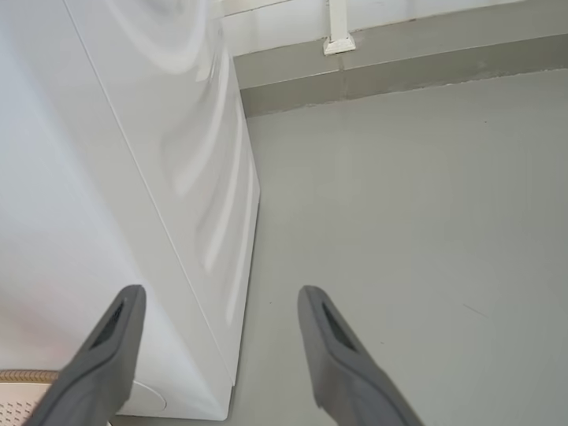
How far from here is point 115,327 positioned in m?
0.079

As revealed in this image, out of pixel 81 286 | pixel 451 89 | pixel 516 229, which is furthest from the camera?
pixel 451 89

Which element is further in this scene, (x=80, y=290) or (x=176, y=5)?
(x=176, y=5)

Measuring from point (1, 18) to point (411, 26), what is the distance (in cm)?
106.4

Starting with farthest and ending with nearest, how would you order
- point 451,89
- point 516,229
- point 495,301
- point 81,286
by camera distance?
1. point 451,89
2. point 516,229
3. point 495,301
4. point 81,286

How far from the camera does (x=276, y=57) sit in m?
1.014

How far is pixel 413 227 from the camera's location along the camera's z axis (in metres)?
0.608

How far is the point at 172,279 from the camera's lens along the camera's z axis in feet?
0.928

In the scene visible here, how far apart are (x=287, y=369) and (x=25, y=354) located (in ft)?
0.927

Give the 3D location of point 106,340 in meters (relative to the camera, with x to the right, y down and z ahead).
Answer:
(-0.037, 0.027, 0.075)

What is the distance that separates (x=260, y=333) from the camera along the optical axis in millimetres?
495

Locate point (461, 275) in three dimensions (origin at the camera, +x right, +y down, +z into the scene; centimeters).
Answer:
(21.9, 8.0, 53.1)

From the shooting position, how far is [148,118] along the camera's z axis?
0.263 metres

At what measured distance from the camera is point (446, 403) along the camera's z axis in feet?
1.339

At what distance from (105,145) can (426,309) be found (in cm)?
42.6

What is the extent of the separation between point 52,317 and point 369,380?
0.276 metres

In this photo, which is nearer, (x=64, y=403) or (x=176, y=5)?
(x=64, y=403)

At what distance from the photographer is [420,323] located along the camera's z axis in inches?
19.01

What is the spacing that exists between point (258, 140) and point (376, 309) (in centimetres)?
49.2

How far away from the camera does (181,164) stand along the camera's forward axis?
32.1cm

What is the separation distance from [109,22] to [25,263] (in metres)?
0.162

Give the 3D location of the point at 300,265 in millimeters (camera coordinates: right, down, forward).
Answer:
(23, 78, 578)

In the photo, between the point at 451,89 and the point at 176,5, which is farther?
the point at 451,89
